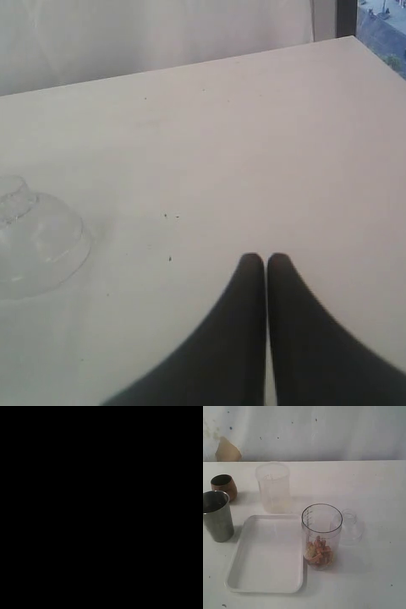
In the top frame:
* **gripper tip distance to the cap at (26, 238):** 28.7 cm
